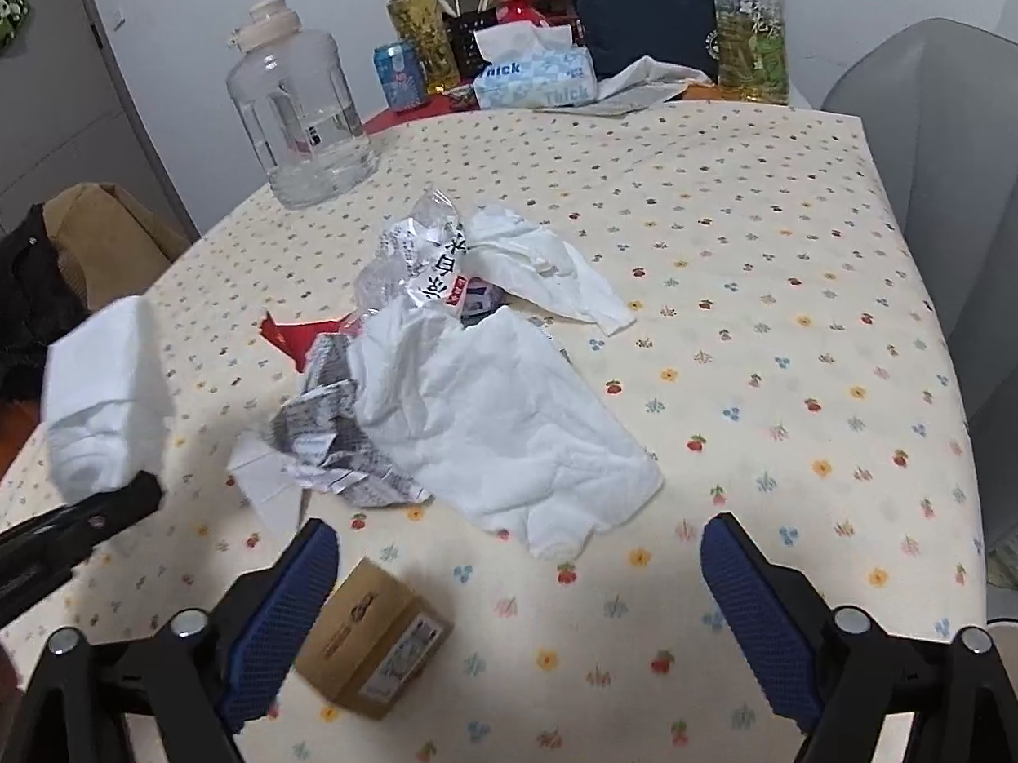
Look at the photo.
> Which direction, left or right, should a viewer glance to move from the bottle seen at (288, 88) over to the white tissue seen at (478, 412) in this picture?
right
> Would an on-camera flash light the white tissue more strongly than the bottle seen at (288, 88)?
yes
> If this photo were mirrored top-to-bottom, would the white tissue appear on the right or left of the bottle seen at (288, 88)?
right
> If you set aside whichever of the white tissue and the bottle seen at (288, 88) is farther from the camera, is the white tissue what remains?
yes
